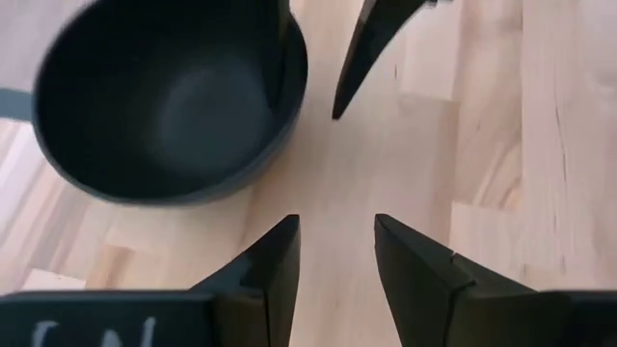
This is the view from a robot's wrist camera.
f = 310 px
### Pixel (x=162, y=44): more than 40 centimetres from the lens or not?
No.

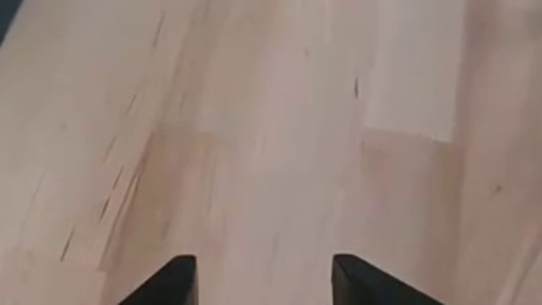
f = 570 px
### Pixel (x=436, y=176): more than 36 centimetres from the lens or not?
No.

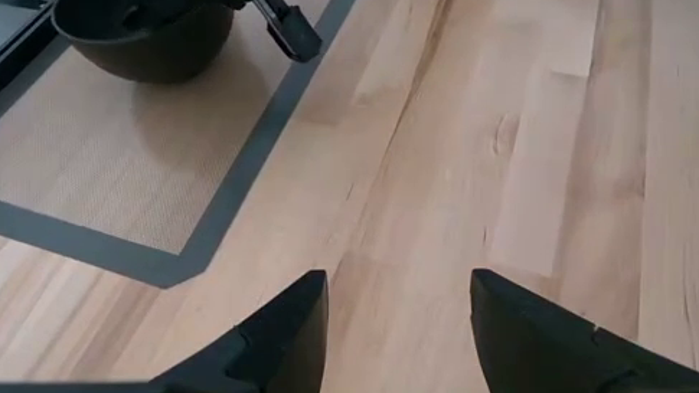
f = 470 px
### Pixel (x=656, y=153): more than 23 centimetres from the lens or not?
Yes.

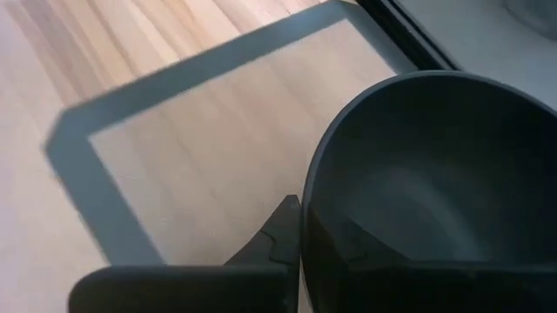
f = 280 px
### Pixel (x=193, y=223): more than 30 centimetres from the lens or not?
No.

